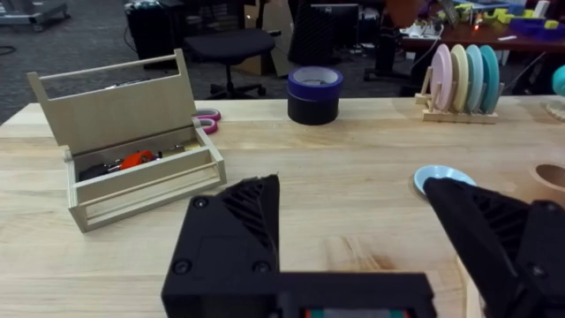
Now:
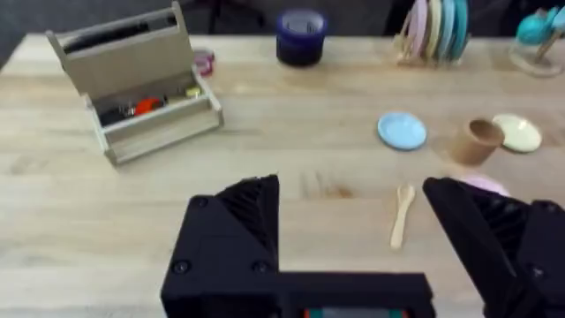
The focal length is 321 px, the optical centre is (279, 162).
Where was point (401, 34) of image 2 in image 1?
[422, 92]
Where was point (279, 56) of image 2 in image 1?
[290, 114]
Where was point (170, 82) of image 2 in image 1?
[168, 138]
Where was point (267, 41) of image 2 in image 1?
[278, 101]
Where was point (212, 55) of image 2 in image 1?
[218, 114]
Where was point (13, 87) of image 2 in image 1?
out of view
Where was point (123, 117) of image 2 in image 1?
[105, 172]
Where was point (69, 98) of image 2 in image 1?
[53, 158]
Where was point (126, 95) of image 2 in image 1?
[115, 151]
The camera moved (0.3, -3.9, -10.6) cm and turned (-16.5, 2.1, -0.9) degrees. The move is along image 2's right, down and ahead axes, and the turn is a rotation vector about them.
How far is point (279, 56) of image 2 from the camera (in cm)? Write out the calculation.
In image 1: (290, 114)
Lens distortion: small
With the camera's turn undone = (290, 114) rotated by (16.5, -2.1, 0.9) degrees = (280, 12)
Parallax in y = 12 - 56 = -44 px
Pixels from centre = 12 - 162 = -150 px
Depth = (focal length · move down - pixels from centre · move ahead) / parallax = (321 · (-3.9) - (-150) · (-10.6)) / (-44) = (-1251.9 - 1590) / (-44) = -2841.9 / (-44) = 64.6 cm
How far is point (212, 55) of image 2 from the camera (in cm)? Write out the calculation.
In image 1: (218, 114)
Lens distortion: small
With the camera's turn undone = (218, 114) rotated by (16.5, -2.1, 0.9) degrees = (201, 10)
Parallax in y = 10 - 55 = -45 px
Pixels from centre = 10 - 162 = -152 px
Depth = (focal length · move down - pixels from centre · move ahead) / parallax = (321 · (-3.9) - (-152) · (-10.6)) / (-45) = (-1251.9 - 1611.2) / (-45) = -2863.1 / (-45) = 63.6 cm
